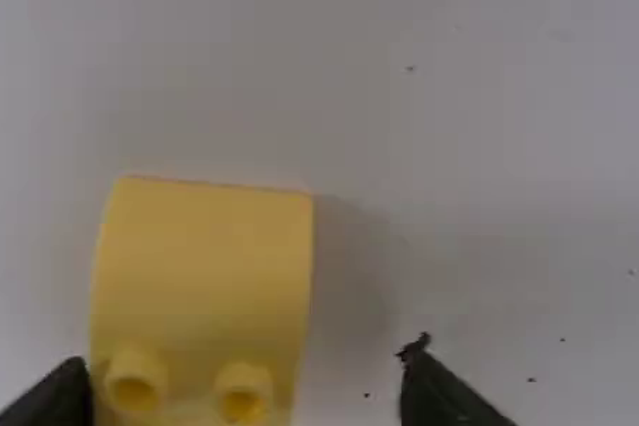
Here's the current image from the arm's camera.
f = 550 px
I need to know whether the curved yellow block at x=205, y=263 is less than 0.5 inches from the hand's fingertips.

Nope

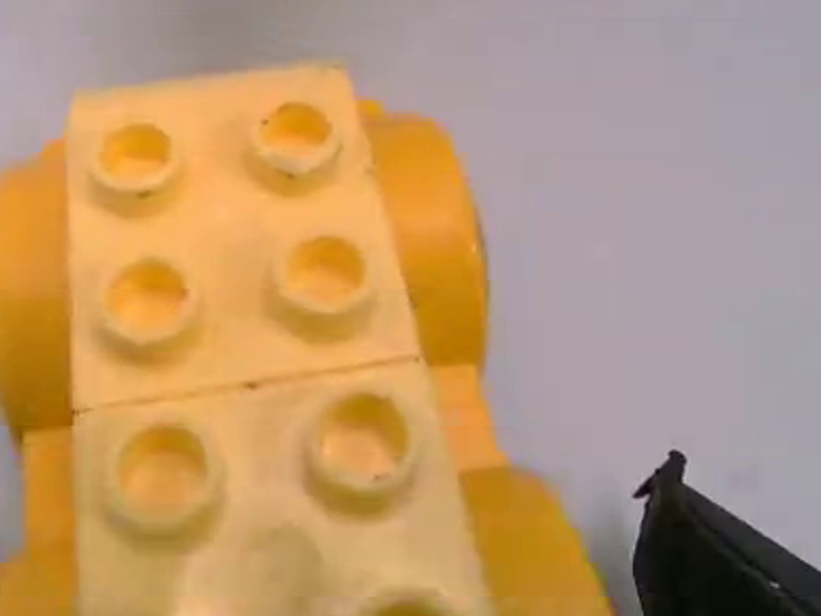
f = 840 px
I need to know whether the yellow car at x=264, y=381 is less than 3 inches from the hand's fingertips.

Yep

